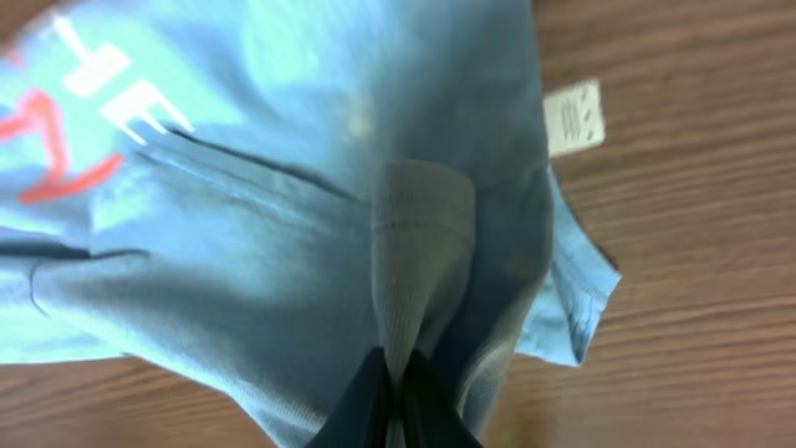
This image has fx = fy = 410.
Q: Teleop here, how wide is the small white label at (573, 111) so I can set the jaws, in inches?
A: 0.8
